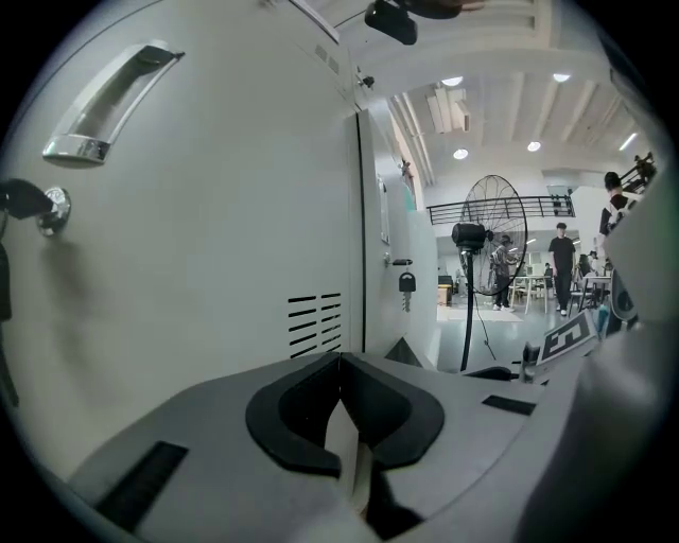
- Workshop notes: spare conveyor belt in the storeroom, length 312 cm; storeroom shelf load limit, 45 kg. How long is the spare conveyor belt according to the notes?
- 312 cm
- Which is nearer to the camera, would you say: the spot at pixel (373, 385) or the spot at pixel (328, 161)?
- The spot at pixel (373, 385)
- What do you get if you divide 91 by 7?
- 13
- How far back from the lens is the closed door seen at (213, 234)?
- Roughly 73 mm
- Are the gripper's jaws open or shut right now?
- Closed, with the tips together
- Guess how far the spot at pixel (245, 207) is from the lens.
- Roughly 88 mm
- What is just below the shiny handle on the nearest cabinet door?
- A lock with a key in it
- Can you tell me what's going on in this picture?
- A fisheye view from a gripper shows pale cabinet doors with keys in their locks up close, and a bright, high-ceilinged room with a large fan and several people beyond.
